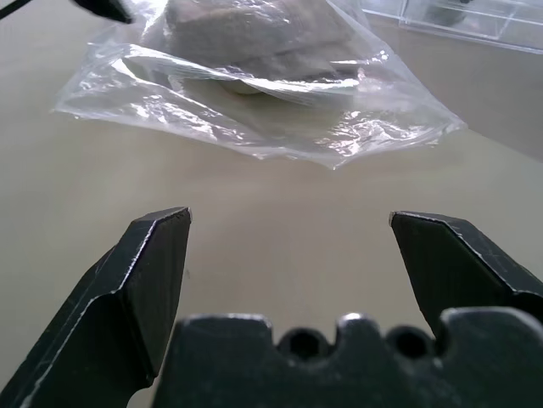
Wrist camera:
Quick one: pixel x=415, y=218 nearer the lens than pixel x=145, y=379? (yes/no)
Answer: No.
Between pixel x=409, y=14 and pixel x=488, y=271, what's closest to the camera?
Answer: pixel x=488, y=271
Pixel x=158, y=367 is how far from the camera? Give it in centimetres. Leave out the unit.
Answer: 6.7
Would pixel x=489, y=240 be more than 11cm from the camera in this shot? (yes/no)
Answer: No.
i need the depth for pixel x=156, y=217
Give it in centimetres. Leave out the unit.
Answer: 8.4
